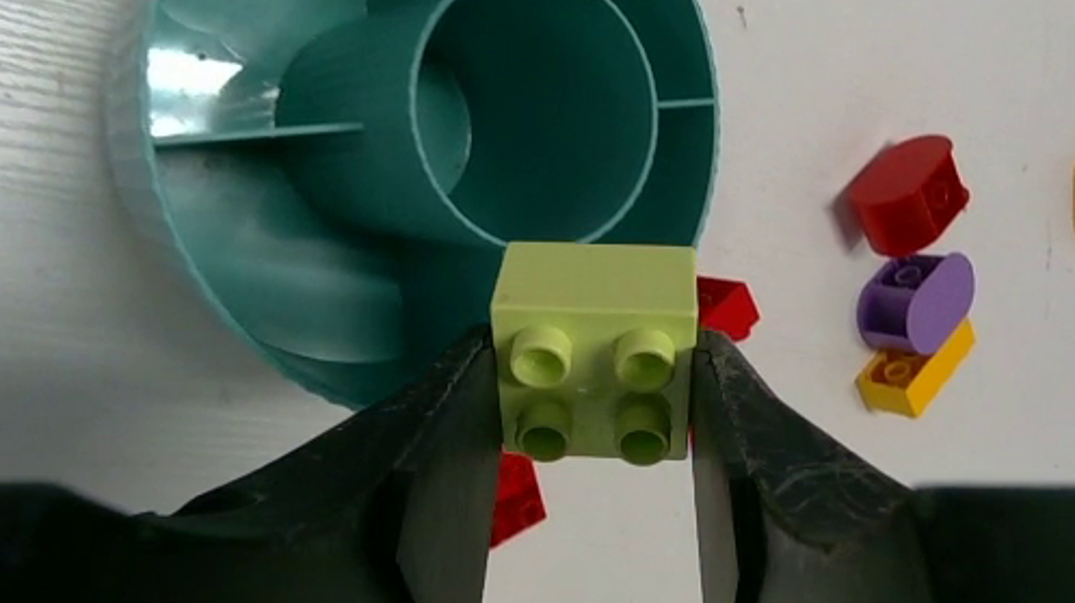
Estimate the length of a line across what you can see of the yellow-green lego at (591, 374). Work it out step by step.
True size ≈ 3.6 cm
Opposite edges: (589, 455), (596, 246)
Apparent size = sqrt((596 - 589)^2 + (455 - 246)^2) = 209 px
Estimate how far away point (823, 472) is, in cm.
8.3
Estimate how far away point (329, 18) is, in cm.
24.3
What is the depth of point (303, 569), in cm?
5.7
